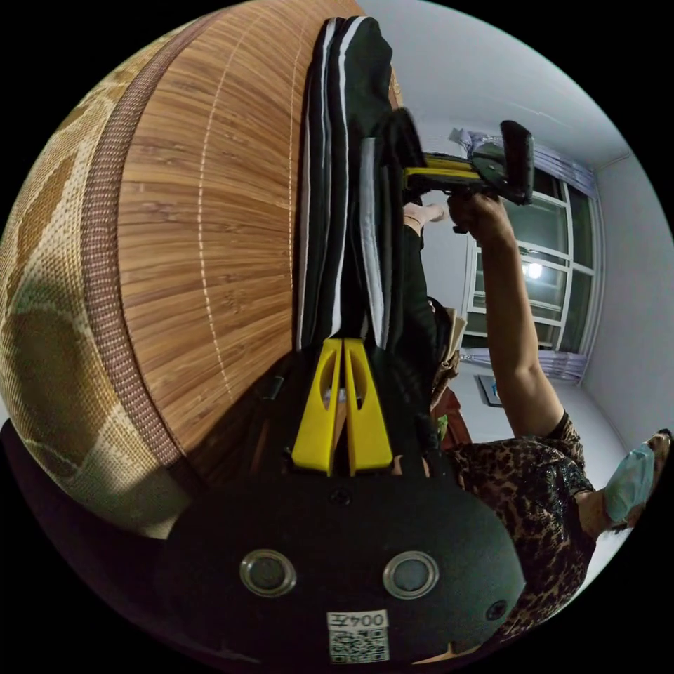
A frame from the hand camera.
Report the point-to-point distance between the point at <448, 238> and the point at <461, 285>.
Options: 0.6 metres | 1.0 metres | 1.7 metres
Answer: 0.6 metres
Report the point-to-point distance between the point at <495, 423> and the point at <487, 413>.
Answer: 0.2 metres
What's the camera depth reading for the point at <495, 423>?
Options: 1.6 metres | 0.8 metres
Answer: 1.6 metres
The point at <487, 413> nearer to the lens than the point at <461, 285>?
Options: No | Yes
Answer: Yes
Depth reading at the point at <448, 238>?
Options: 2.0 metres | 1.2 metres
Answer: 2.0 metres
